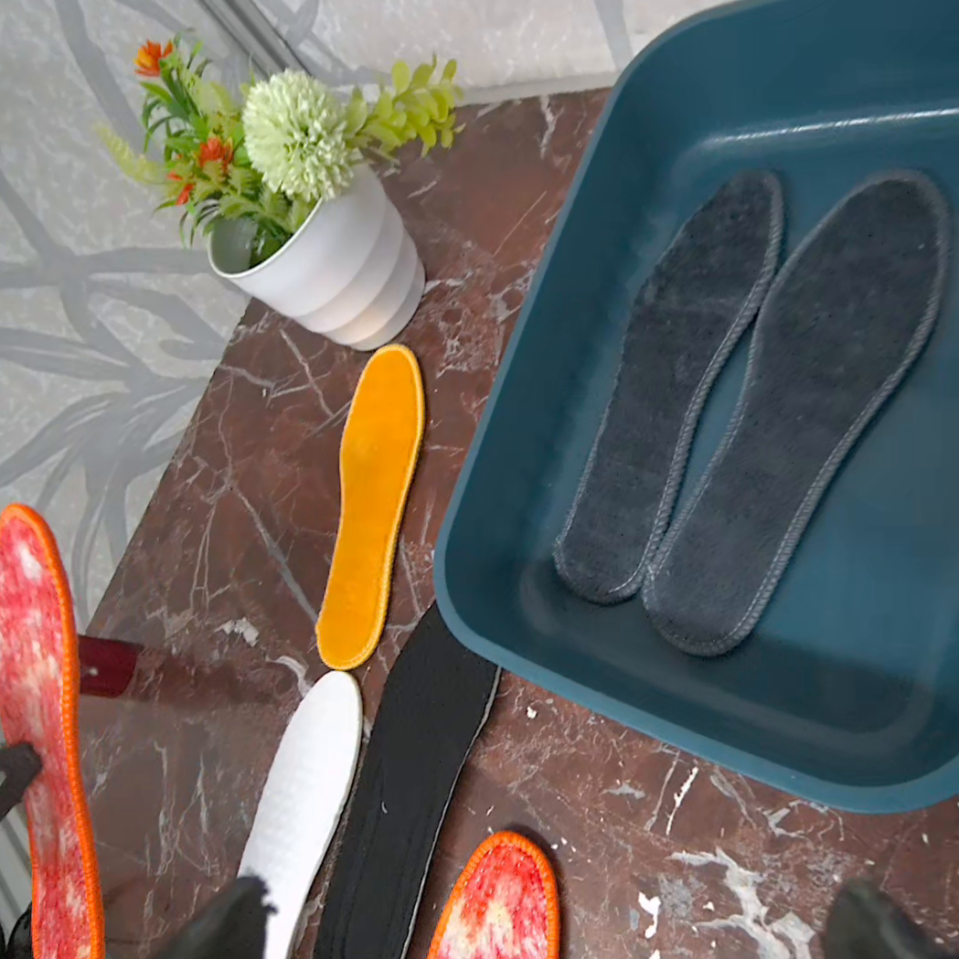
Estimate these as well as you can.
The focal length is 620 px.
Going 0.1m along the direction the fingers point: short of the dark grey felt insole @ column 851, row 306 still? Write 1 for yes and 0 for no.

1

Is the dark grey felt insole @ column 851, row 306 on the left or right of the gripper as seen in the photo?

Right.

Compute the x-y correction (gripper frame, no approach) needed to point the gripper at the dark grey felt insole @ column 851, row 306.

Right: 0.154m / up: 0.052m.

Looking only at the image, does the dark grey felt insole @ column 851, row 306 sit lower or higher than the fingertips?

Higher.

